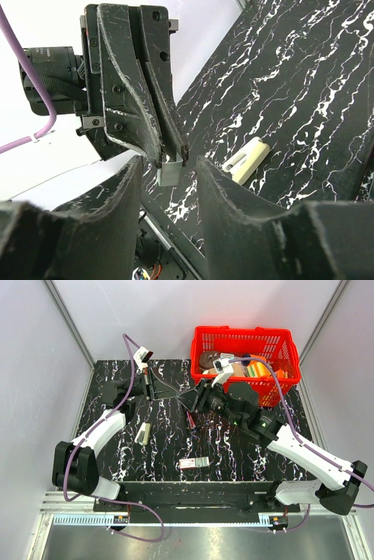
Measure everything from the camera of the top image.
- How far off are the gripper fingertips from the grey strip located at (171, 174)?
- about 0.7 cm
